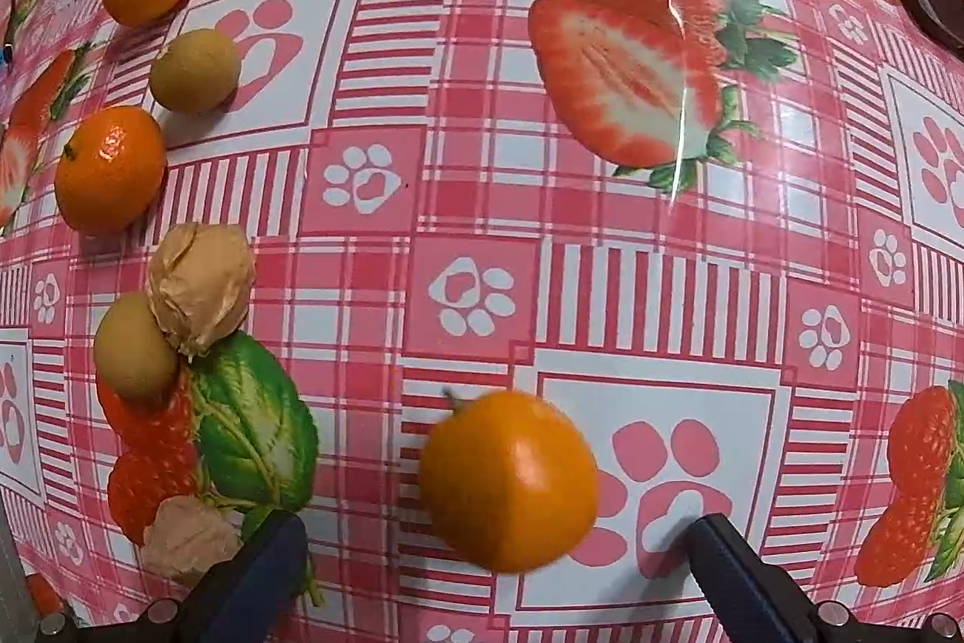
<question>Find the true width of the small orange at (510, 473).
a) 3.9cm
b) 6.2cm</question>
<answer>a) 3.9cm</answer>
